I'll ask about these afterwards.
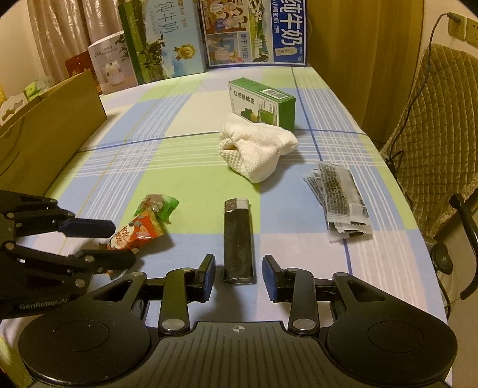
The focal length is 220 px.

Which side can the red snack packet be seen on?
Left
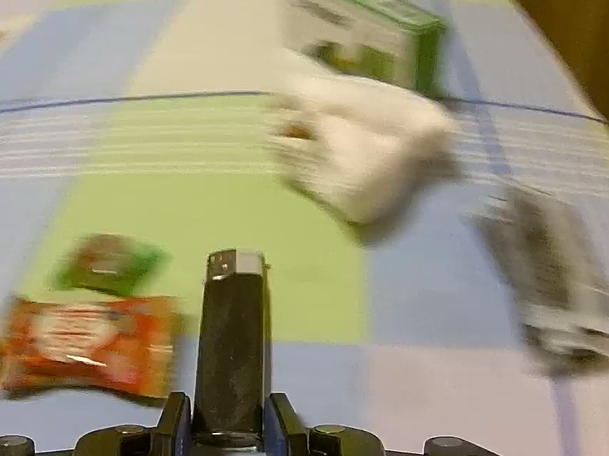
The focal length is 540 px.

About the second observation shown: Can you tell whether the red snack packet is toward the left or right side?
Left
